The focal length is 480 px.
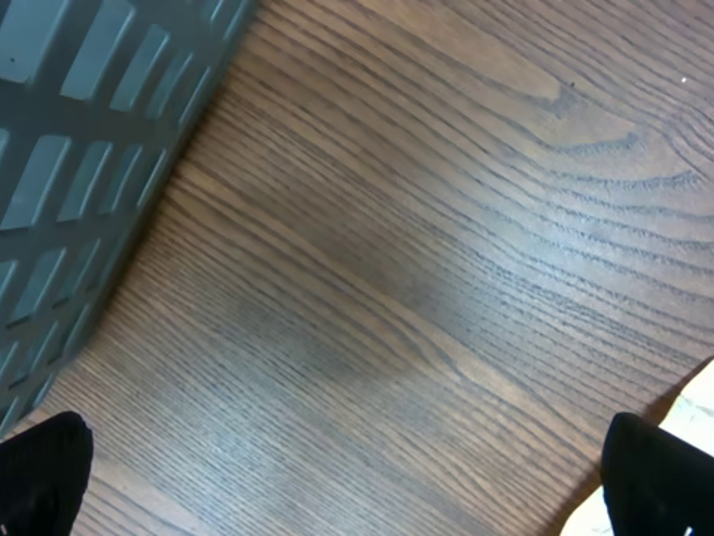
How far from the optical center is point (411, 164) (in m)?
0.23

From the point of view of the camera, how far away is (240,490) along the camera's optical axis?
253mm

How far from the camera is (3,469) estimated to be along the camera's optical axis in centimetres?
6.9

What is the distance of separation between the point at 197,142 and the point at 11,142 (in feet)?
0.45

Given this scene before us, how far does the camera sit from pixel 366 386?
9.49 inches

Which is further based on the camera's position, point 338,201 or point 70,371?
point 70,371

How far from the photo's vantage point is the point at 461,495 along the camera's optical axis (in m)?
0.24

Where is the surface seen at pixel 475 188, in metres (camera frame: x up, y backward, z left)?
(0.037, -0.226, -0.055)

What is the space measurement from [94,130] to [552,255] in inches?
7.57

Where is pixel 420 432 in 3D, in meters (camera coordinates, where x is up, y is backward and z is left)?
(-0.082, -0.242, -0.031)

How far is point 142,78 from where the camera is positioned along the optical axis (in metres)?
0.14

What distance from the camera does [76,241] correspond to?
0.499ft

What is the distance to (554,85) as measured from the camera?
218 mm

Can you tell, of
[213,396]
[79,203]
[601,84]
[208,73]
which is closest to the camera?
[79,203]

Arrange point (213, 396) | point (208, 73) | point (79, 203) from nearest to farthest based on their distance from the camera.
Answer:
1. point (79, 203)
2. point (208, 73)
3. point (213, 396)

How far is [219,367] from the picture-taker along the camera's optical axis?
24.5 centimetres

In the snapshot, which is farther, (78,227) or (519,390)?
(519,390)

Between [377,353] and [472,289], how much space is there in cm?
5.5

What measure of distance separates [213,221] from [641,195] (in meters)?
0.20

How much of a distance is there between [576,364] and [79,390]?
255mm

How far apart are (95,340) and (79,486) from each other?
0.590 feet

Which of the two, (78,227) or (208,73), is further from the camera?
(208,73)

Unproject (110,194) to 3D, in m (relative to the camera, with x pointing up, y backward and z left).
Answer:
(0.025, -0.158, 0.082)
